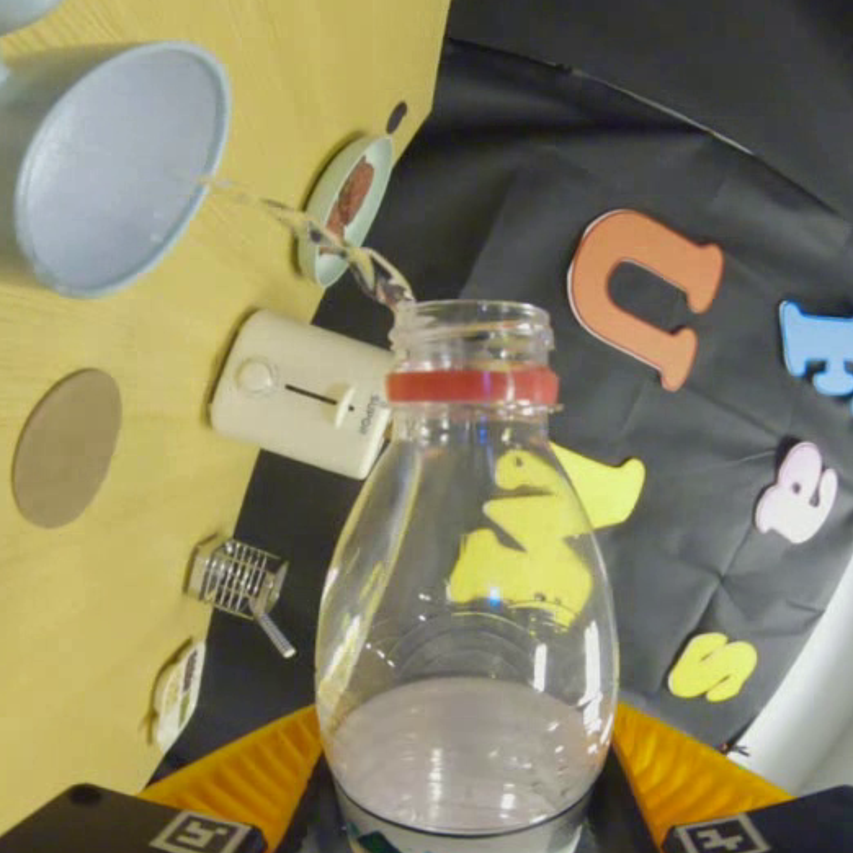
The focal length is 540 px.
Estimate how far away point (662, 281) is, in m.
0.87
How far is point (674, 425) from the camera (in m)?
0.95
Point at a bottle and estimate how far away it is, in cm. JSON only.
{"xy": [469, 626], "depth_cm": 8.7}
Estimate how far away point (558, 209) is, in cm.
79.2
